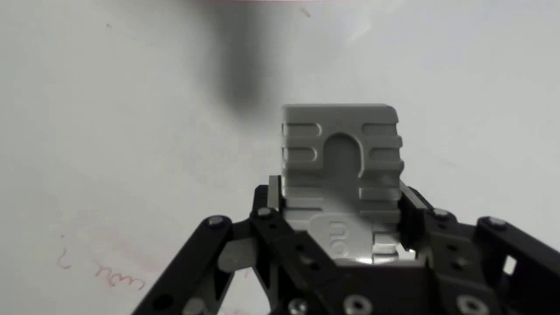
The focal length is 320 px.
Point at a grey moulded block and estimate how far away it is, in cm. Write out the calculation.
Location: (343, 165)
Endpoints: (281, 182), (399, 182)
Size in the image = 399 - 281 = 118 px
Physical size ≈ 5.4 cm
Distance = focal length × physical size / size in the image = 320 × 5.4 / 118 = 14.6 cm
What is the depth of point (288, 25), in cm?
36.1
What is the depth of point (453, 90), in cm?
38.1
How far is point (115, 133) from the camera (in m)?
0.36
